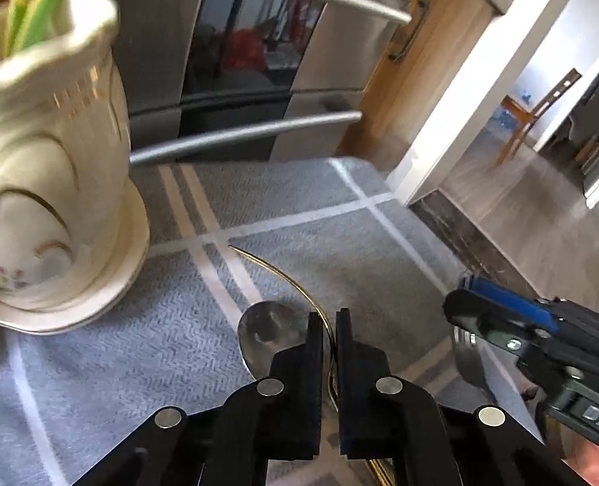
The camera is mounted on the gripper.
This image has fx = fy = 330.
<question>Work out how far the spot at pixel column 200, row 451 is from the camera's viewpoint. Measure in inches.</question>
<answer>2.7 in</answer>
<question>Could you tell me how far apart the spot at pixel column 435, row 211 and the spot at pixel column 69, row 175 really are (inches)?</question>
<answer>50.0 in</answer>
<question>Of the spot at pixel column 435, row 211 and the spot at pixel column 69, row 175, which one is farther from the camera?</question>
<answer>the spot at pixel column 435, row 211</answer>
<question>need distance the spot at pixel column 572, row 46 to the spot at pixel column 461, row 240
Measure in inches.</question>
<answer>108.2 in</answer>
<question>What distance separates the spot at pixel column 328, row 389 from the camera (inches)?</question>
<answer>5.4 in</answer>
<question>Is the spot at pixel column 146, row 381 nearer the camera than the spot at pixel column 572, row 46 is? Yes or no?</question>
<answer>yes</answer>
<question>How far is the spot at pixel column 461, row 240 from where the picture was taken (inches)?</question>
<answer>44.7 in</answer>
